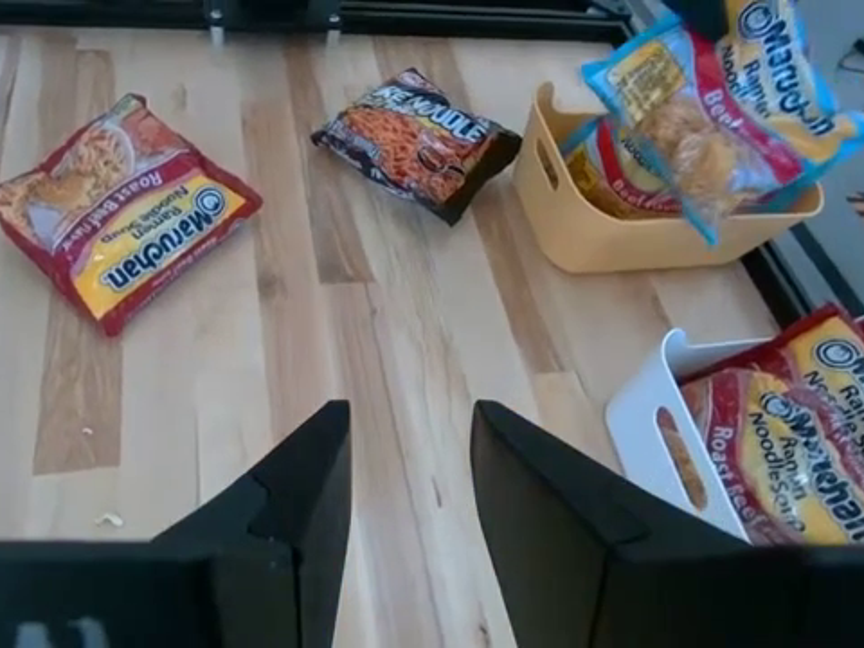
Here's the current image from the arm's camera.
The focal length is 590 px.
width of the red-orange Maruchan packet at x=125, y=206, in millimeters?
126 mm or so.
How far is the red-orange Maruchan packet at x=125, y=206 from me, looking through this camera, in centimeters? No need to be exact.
Close to 38 cm.
